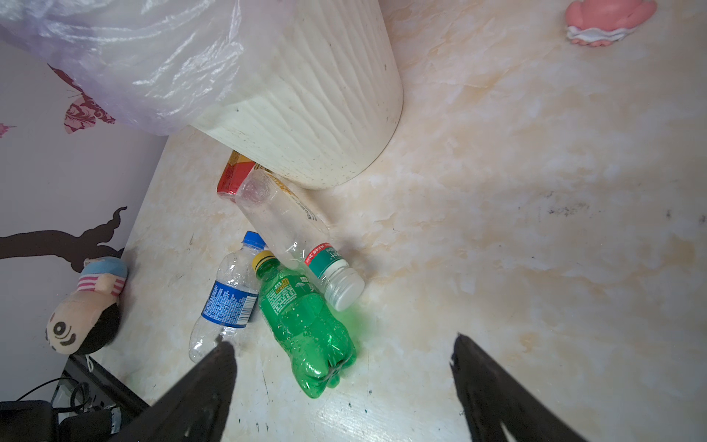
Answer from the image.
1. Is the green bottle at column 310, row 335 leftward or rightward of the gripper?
Left.
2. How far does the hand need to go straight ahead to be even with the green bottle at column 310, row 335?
0.101 metres.
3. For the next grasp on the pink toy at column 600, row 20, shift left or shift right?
Right.
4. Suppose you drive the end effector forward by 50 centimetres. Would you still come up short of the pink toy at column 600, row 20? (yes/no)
No.
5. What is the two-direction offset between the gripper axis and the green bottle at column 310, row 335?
Left 0.034 metres, down 0.116 metres.
